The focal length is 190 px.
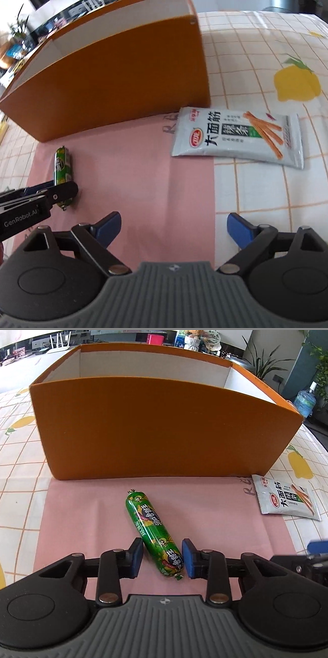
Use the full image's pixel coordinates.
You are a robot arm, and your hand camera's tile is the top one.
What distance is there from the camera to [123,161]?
0.213 m

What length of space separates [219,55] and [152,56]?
0.158 meters

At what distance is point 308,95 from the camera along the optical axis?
17.8 cm

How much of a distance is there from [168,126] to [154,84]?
0.171 ft

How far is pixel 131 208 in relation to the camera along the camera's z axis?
185 millimetres

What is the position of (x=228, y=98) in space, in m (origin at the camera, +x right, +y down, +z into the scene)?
(0.078, -0.081, 0.213)

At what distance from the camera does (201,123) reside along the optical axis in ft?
0.633

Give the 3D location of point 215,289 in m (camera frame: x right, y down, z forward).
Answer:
(0.015, 0.038, 0.046)

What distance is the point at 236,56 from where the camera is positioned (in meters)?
0.245

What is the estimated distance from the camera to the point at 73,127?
0.249m

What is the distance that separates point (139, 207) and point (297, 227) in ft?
0.497

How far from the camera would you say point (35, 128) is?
245 millimetres

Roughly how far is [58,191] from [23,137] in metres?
0.269

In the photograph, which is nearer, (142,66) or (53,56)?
(142,66)

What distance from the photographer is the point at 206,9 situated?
362mm

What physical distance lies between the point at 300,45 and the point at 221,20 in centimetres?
17.9

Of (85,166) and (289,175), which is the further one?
(85,166)

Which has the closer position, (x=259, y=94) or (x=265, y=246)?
(x=265, y=246)

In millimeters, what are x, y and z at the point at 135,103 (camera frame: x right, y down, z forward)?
(-33, -70, 211)

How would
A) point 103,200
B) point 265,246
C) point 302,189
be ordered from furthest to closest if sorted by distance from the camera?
point 103,200
point 302,189
point 265,246

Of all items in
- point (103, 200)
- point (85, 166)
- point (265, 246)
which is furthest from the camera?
point (85, 166)

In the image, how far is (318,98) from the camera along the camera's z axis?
0.170m

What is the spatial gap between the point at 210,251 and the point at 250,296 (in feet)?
0.366
